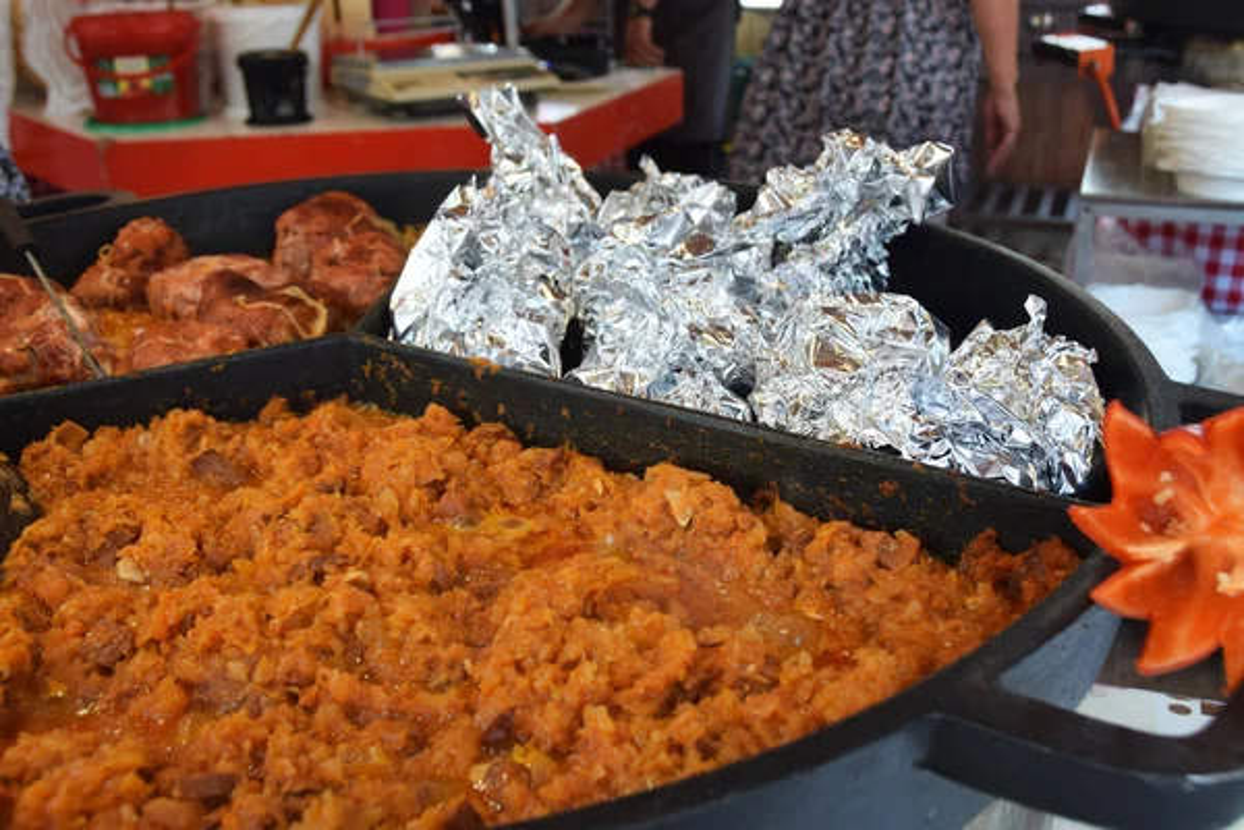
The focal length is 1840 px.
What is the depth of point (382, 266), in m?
2.186
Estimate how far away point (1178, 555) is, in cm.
144.1
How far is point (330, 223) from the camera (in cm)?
225.7
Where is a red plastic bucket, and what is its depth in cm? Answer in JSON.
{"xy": [137, 65], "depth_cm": 301.4}
